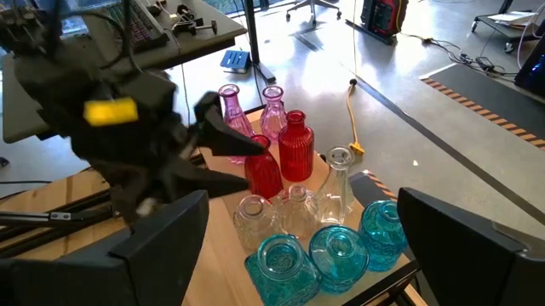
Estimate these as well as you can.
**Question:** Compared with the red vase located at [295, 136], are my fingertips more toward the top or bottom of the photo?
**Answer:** bottom

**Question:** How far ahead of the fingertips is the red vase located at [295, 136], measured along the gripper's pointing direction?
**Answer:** 0.315 m

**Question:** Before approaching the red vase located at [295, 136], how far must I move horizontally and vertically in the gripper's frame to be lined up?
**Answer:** right: 0.017 m, down: 0.070 m

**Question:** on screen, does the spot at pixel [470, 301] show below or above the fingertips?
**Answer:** below

